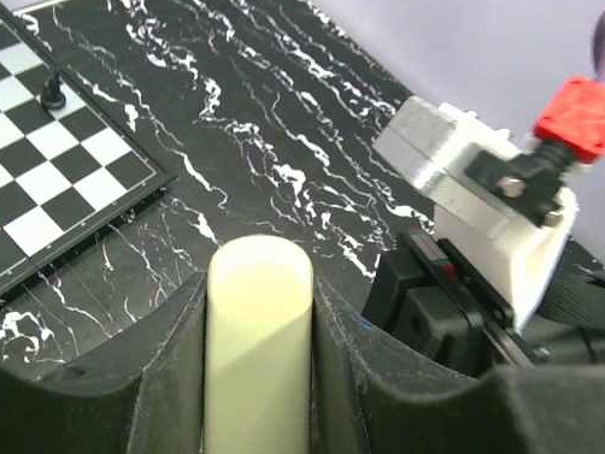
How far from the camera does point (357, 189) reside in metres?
0.566

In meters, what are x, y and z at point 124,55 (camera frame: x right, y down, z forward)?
(-0.212, -0.204, 0.547)

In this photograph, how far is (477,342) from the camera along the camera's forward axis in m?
0.162

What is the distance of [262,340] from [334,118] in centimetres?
52.3

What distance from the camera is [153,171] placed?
1.518ft

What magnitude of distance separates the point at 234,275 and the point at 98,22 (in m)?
0.565

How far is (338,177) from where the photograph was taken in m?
0.565

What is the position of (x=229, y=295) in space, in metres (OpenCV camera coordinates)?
(-0.018, 0.017, 0.118)

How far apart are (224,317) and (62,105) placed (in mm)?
434

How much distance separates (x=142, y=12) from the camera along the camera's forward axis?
592 mm

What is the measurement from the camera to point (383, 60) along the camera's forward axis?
703 mm

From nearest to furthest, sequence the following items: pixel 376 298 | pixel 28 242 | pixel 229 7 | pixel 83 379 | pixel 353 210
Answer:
pixel 83 379, pixel 376 298, pixel 28 242, pixel 353 210, pixel 229 7

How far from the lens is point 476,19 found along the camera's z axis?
0.609 m

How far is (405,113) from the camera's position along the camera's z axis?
165 millimetres

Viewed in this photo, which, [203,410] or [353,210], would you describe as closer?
[203,410]

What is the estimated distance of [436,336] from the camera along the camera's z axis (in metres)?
0.156

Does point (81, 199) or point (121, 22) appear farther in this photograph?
point (121, 22)

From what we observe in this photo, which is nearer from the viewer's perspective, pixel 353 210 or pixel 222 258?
pixel 222 258

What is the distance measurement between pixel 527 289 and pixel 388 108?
533 millimetres

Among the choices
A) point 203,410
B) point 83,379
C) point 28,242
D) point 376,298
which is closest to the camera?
point 83,379

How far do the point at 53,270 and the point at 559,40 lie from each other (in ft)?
1.962

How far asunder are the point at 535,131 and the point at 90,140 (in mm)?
426

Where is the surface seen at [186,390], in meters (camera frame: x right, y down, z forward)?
(-0.024, 0.033, 0.094)
